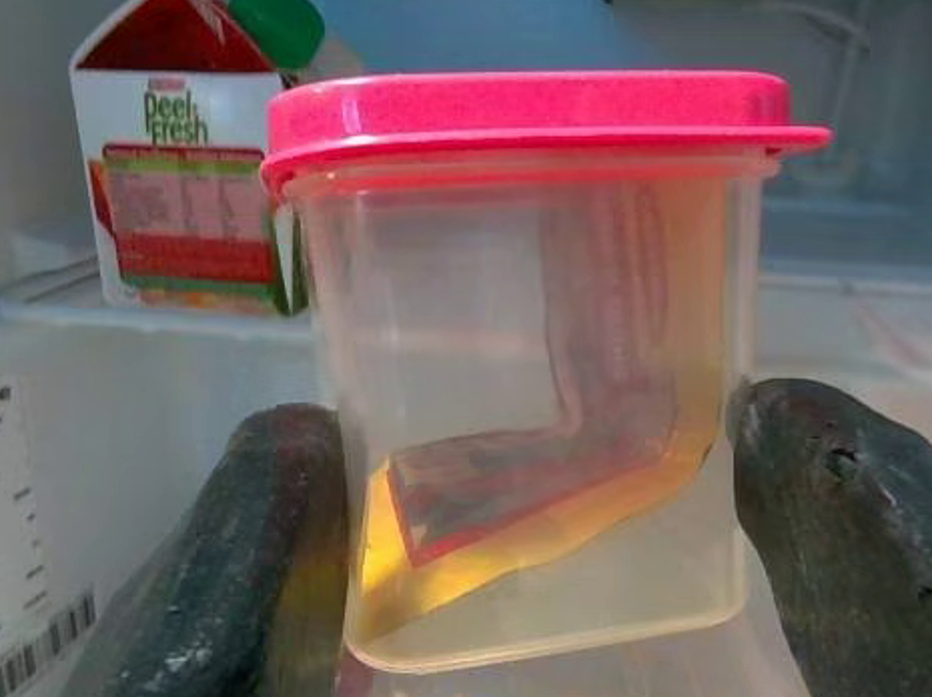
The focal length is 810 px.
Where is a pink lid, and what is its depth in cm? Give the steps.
Pixel: (455, 111)
Edges: (270, 137), (788, 98)
Size in the image = √((788 − 270)² + (137 − 98)²) = 519 px
Actual size ≈ 5.9 cm
Distance = focal length × actual size / size in the image = 810 × 5.9 / 519 = 9.2 cm
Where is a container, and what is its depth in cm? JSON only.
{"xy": [532, 241], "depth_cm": 9.7}
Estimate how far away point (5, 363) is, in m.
0.271
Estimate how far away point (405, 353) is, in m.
0.101
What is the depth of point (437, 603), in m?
0.108
